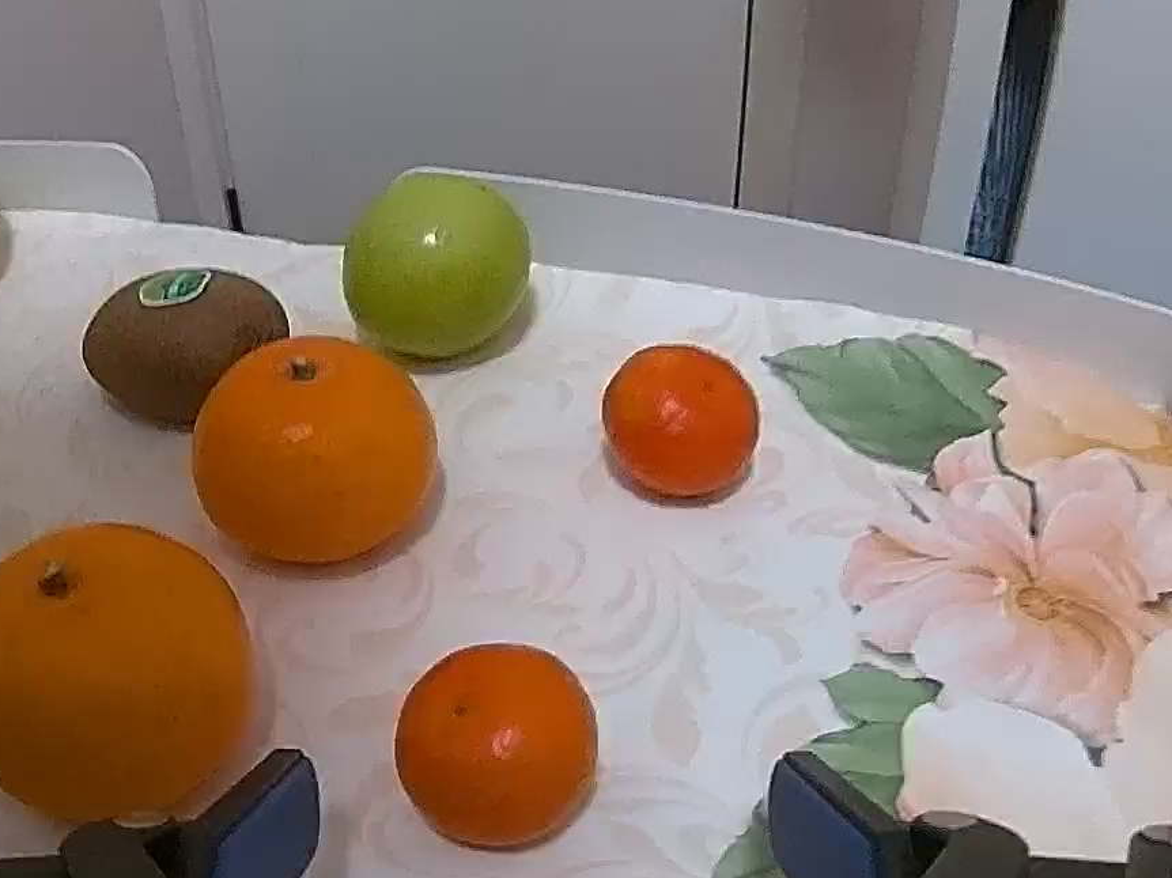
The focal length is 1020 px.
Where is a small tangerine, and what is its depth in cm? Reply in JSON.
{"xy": [494, 745], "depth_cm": 17.0}
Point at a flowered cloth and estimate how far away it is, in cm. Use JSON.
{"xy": [1020, 564], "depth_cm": 23.5}
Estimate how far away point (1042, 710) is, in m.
0.202
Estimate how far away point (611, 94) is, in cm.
115.7
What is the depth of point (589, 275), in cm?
32.1
